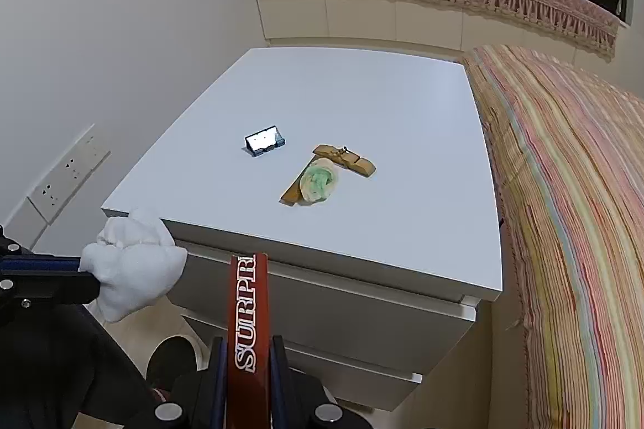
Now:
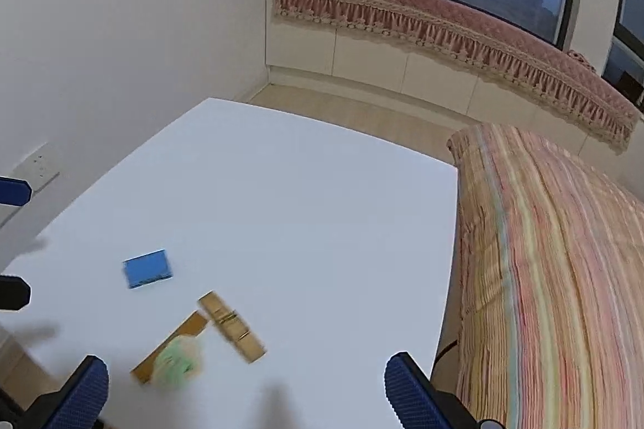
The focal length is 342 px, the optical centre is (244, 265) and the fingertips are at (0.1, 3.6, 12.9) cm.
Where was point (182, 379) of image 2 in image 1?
[324, 189]
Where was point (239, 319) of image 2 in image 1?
[349, 152]
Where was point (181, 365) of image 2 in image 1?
[322, 178]
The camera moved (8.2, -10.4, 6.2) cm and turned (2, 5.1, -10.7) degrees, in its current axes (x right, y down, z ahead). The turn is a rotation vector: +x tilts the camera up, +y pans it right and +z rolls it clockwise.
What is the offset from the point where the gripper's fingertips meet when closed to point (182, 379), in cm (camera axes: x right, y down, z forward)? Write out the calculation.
Match in image 1: (324, 189)
Lens distortion: small
Without the rotation = (324, 189) rotated by (-2, -5.1, 10.7) degrees = (303, 216)
Shift in y = 216 - 379 = -163 px
Pixels from centre = 216 - 265 = -49 px
Depth = (focal length * move down - pixels from centre * move ahead) / shift = (342 * (-10.4) - (-49) * 6.2) / (-163) = (-3556.8 - (-303.8)) / (-163) = -3253 / (-163) = 20.0 cm
Right of the camera ≈ -3.9 cm
Down from the camera ≈ 7.1 cm
Offset = (right, down, depth) - fingertips = (-3.9, 7.1, 20.0) - (0.1, 3.6, 12.9) = (-4.0, 3.5, 7.1) cm
Between the fingers? no
